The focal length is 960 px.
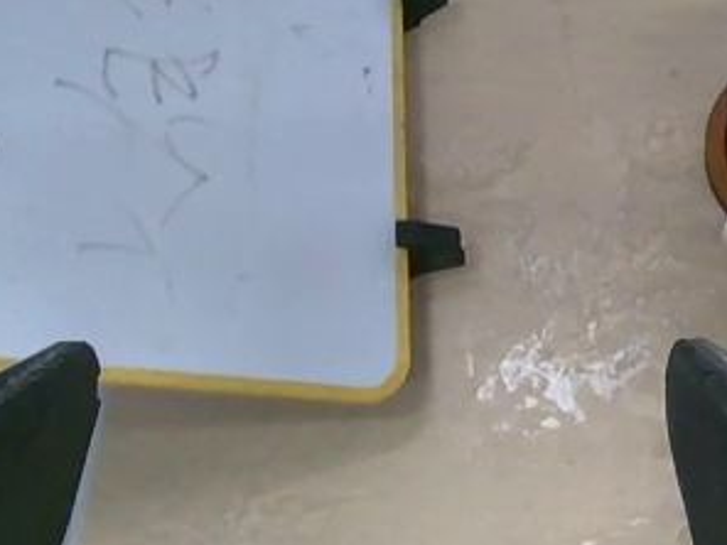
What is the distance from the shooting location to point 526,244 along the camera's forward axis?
45.6cm

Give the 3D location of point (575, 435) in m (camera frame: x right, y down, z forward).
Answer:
(0.093, 0.071, 0.416)

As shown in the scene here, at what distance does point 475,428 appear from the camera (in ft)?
1.41

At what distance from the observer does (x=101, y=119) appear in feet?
1.38

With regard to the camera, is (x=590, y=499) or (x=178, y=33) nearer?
(x=590, y=499)

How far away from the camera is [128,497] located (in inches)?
18.36

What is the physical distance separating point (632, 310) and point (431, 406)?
0.10 m

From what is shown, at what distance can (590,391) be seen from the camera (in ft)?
1.38

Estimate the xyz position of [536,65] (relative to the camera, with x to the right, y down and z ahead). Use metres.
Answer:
(0.091, -0.109, 0.492)

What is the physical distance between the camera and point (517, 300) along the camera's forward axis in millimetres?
447

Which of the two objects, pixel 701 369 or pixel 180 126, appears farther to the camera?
pixel 180 126

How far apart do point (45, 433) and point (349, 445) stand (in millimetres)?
319

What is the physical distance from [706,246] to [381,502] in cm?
18.7

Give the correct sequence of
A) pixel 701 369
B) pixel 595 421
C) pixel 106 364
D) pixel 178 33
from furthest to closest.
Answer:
pixel 178 33 > pixel 595 421 > pixel 106 364 > pixel 701 369

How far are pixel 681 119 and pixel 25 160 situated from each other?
302mm

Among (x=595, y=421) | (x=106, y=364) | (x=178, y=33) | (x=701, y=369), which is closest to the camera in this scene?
(x=701, y=369)

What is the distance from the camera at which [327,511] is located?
0.44m

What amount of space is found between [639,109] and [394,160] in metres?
0.13

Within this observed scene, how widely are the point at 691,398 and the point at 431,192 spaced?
1.162 feet

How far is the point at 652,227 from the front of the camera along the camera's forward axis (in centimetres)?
44.1

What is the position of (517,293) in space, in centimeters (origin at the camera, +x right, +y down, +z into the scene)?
(7.2, 0.9, 44.8)

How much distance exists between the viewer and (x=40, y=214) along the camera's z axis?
396 millimetres

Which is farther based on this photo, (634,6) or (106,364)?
(634,6)
